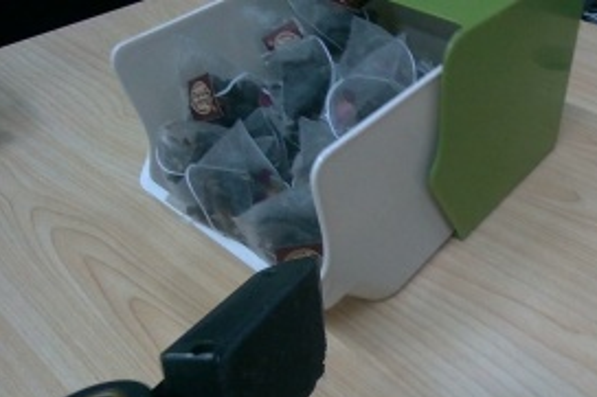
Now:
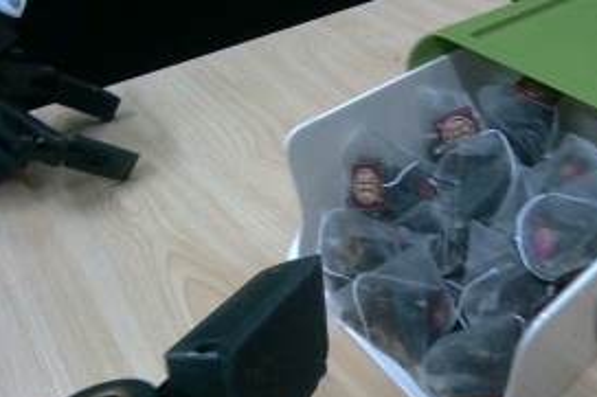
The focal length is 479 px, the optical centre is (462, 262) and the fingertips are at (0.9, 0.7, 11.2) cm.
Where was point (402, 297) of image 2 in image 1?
[232, 178]
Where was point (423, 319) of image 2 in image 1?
[251, 194]
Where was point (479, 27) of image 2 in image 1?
out of view
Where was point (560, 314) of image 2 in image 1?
[347, 150]
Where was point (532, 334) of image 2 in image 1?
[318, 165]
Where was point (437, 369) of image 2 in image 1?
[262, 228]
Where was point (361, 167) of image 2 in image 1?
[194, 81]
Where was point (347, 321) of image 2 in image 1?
[193, 215]
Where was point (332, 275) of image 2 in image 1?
[172, 174]
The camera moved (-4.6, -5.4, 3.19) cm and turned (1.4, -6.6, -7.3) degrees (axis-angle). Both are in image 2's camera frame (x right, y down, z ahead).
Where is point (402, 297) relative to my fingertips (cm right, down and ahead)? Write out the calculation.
Match in image 1: (232, 178)
Lens distortion: small
With the camera's turn undone = (232, 178) rotated by (-1.4, 6.6, 7.3) degrees = (308, 170)
Parallax in y = 170 - 297 = -127 px
Pixels from centre = 170 - 262 = -92 px
Depth = (focal length * move down - pixels from centre * move ahead) / parallax = (479 * (-5.4) - (-92) * 3.19) / (-127) = (-2586.6 - (-293.48)) / (-127) = -2293.12 / (-127) = 18.1 cm
Right of the camera = (x - centre x) * depth / focal length = (402 - 462) * 18.1 / 479 = -2.3 cm
Down from the camera = (y - centre y) * depth / focal length = (297 - 262) * 18.1 / 479 = 1.3 cm
From the fingertips = (right, down, depth) - fingertips = (-2.3, 1.3, 18.1) - (0.9, 0.7, 11.2) = (-3.2, 0.6, 6.9) cm
Between the fingers? no
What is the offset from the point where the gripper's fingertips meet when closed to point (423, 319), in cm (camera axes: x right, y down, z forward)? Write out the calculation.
Match in image 1: (251, 194)
Lens distortion: small
With the camera's turn undone = (251, 194) rotated by (-1.4, 6.6, 7.3) degrees = (323, 187)
Parallax in y = 187 - 319 = -132 px
Pixels from centre = 187 - 262 = -75 px
Depth = (focal length * move down - pixels from centre * move ahead) / parallax = (479 * (-5.4) - (-75) * 3.19) / (-132) = (-2586.6 - (-239.25)) / (-132) = -2347.35 / (-132) = 17.8 cm
Right of the camera = (x - centre x) * depth / focal length = (423 - 462) * 17.8 / 479 = -1.4 cm
Down from the camera = (y - centre y) * depth / focal length = (319 - 262) * 17.8 / 479 = 2.1 cm
From the fingertips = (right, down, depth) - fingertips = (-1.4, 2.1, 17.8) - (0.9, 0.7, 11.2) = (-2.3, 1.4, 6.6) cm
Between the fingers? no
